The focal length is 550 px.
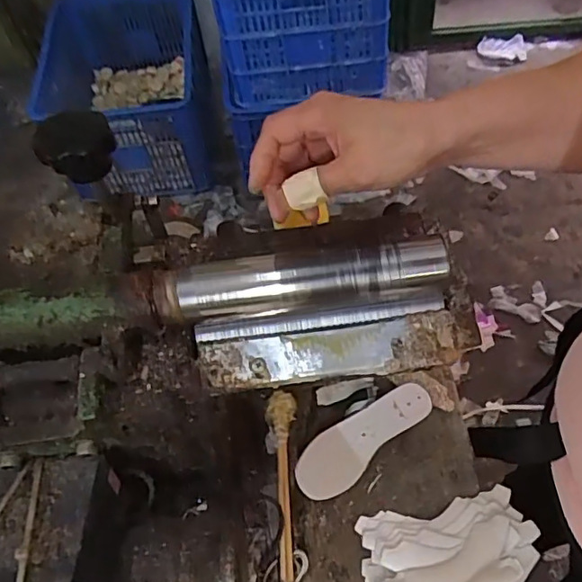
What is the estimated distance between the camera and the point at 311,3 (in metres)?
1.297

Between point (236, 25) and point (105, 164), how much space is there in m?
1.087

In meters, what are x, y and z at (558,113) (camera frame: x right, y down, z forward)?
(0.165, -0.108, 0.334)

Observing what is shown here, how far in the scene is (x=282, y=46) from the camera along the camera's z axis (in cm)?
136.9

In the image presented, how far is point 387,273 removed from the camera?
336mm

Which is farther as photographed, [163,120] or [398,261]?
[163,120]

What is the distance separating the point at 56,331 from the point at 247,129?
125.4 cm

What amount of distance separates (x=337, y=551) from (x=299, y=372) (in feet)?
0.731

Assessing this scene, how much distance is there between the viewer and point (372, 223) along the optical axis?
0.405 m

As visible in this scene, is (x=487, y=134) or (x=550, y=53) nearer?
(x=487, y=134)

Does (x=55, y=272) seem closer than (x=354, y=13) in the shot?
Yes

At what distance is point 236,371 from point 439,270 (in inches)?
5.62

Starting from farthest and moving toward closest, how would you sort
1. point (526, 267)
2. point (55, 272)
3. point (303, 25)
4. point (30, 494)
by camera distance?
point (526, 267)
point (303, 25)
point (55, 272)
point (30, 494)

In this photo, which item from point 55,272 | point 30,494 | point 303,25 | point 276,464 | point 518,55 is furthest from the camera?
point 518,55

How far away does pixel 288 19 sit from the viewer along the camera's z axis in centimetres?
131.6

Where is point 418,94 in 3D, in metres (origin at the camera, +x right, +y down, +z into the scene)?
(0.461, -0.688, 1.987)

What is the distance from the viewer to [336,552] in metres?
0.471

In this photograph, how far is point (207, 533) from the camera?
353 millimetres

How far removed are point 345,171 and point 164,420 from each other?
0.627 feet

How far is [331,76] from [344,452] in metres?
1.173

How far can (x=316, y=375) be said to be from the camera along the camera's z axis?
1.145 feet

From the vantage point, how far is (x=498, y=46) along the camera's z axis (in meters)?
2.238

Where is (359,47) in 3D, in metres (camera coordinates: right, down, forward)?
(0.178, -0.606, 1.434)
